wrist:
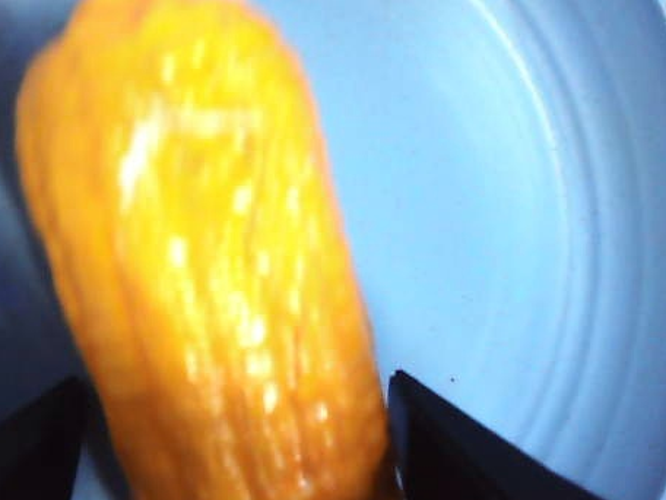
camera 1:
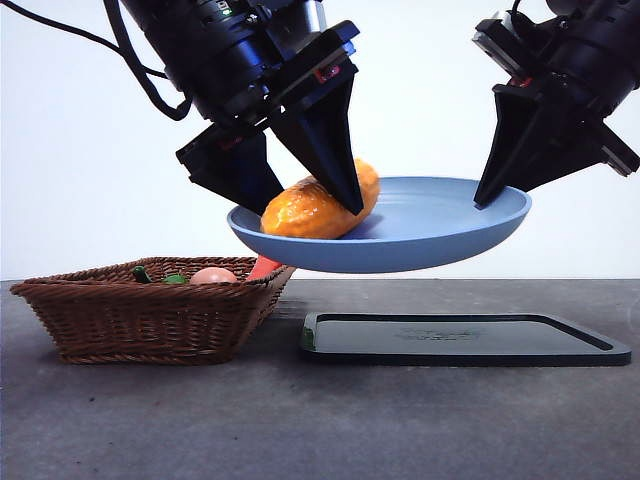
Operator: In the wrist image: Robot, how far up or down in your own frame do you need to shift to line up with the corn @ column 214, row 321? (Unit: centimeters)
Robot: Up 2.9cm.
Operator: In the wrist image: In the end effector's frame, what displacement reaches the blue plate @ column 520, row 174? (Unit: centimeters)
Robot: Right 7.3cm, up 2.4cm, forward 6.4cm.
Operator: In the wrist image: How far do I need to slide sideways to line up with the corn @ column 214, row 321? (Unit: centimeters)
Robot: Left 0.4cm.
